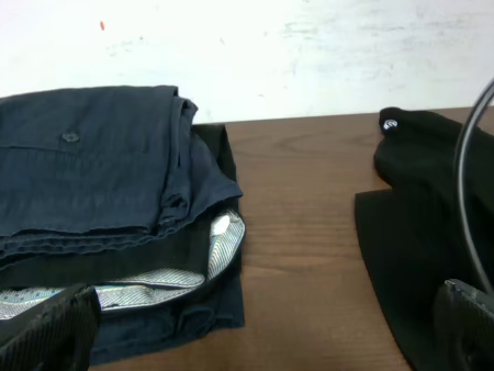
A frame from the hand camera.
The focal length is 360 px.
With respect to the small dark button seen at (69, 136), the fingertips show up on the right side of the frame.
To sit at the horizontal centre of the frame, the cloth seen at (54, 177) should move right.
